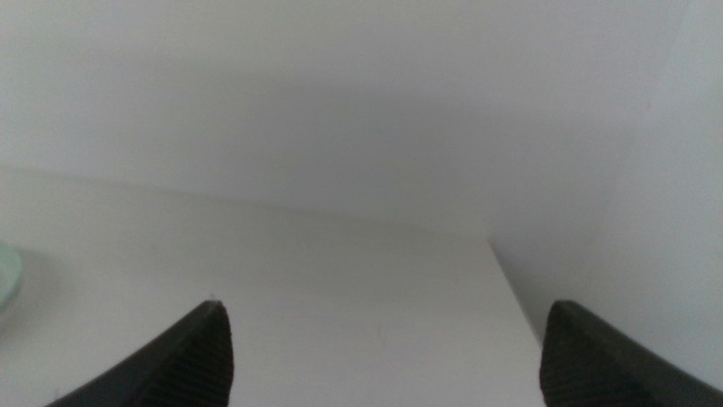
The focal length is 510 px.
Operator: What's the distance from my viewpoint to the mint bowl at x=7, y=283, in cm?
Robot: Looks like 40.5 cm.
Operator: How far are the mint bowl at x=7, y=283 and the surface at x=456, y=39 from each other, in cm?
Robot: It's about 49.0 cm.
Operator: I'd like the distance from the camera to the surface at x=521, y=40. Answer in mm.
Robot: 578 mm, roughly.
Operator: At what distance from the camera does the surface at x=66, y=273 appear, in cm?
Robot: 43.4 cm.
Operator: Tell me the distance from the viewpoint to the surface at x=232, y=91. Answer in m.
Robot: Roughly 0.595 m from the viewpoint.
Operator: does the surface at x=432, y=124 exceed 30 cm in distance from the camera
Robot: Yes.
